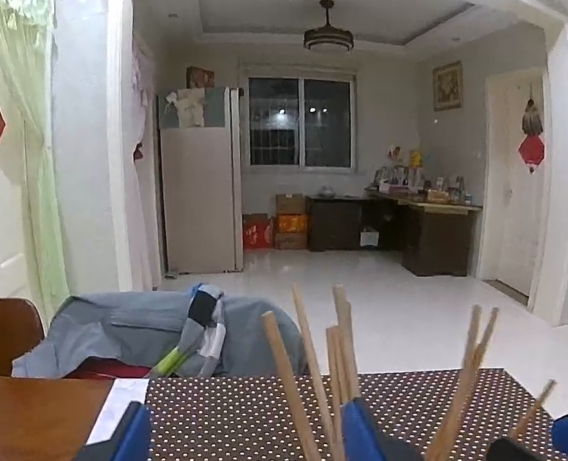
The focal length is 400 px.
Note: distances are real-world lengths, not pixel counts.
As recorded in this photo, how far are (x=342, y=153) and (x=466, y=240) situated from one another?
1.872 meters

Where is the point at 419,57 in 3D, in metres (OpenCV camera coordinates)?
(1.686, -2.199, 4.419)

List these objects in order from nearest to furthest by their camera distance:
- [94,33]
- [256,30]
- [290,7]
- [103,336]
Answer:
[103,336]
[94,33]
[290,7]
[256,30]

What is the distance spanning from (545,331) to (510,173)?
1.606m

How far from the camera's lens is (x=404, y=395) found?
0.511m

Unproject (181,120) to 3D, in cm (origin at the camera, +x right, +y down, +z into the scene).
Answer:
(-88.8, -102.0, 343.4)

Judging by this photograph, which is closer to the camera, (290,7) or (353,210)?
(290,7)

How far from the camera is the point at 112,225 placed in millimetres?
2039

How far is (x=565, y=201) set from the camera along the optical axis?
2514 mm

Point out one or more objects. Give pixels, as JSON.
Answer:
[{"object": "chopsticks", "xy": [326, 417]}]

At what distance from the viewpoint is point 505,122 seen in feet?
11.057

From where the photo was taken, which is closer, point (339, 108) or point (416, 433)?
point (416, 433)

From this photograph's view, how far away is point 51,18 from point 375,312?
9.316 feet

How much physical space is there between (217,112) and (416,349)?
256.6cm

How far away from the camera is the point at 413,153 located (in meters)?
4.747

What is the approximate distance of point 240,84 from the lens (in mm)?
4524

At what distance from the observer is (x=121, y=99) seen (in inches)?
78.79

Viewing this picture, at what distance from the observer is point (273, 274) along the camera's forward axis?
3.643 metres
